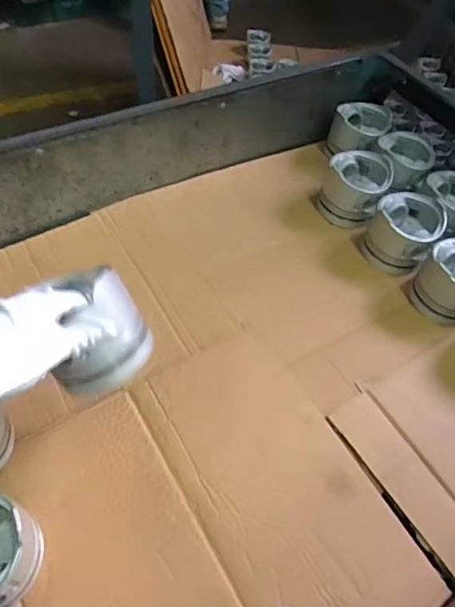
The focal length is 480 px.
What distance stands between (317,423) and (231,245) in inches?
12.33

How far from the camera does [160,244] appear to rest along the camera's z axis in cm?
75.9

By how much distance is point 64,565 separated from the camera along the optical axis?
50.3 centimetres

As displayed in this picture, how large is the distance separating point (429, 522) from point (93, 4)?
2.298 meters

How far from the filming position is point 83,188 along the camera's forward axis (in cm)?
75.6

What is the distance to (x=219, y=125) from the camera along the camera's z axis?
0.805 meters

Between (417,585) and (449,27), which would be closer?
(417,585)

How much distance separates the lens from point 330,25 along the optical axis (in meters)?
1.460

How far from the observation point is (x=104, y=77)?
2283mm

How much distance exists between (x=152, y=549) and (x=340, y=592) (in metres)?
0.200

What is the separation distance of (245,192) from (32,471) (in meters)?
0.544

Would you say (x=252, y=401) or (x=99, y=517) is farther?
(x=252, y=401)

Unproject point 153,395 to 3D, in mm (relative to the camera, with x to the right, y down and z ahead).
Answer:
(-92, 115, 605)

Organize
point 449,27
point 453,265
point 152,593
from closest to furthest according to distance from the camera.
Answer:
point 152,593 → point 453,265 → point 449,27

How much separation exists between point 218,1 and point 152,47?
124.0cm

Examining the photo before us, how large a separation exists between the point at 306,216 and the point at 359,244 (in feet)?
0.331

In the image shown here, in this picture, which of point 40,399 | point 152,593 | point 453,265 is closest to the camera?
point 152,593

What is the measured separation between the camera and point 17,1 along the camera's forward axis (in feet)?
6.405

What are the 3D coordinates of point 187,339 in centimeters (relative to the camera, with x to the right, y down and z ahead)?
(-5.5, 4.8, 65.6)

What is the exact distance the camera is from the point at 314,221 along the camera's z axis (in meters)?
0.826

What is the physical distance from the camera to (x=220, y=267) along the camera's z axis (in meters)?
0.746

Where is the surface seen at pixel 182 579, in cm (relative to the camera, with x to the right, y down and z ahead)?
(-4.7, 28.8, 50.4)

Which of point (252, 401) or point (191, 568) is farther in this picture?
point (252, 401)
